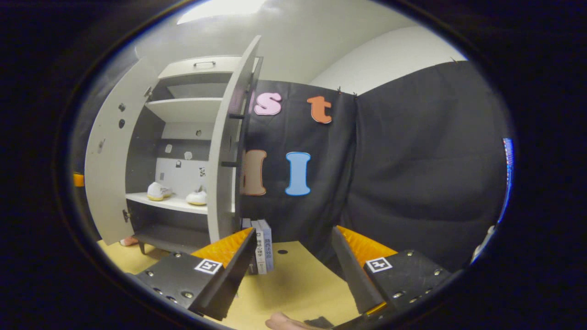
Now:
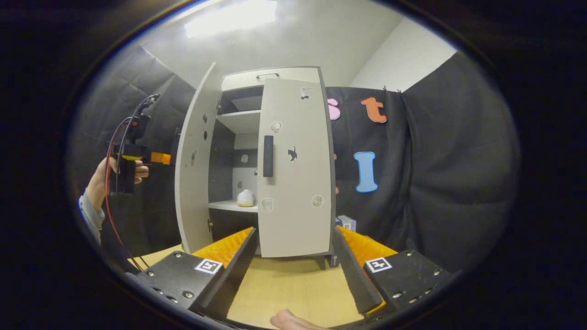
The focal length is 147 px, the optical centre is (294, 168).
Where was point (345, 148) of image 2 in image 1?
[277, 147]
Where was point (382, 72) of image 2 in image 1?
[344, 75]
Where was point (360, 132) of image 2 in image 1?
[298, 131]
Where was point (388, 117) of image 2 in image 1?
[333, 118]
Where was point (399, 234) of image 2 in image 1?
hidden
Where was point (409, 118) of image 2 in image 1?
[358, 122]
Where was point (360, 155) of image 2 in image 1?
[293, 155]
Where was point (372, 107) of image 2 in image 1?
[318, 106]
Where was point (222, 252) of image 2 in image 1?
on the gripper
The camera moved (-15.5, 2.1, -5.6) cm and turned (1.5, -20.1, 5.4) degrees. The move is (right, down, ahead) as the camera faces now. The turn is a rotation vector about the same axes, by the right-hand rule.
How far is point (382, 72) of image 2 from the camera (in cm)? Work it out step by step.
Match in image 1: (344, 75)
Lens distortion: too large to triangulate
Estimated depth ≈ 120.3 cm
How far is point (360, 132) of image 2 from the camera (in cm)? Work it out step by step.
Match in image 1: (298, 131)
Lens distortion: too large to triangulate
Estimated depth ≈ 98.7 cm
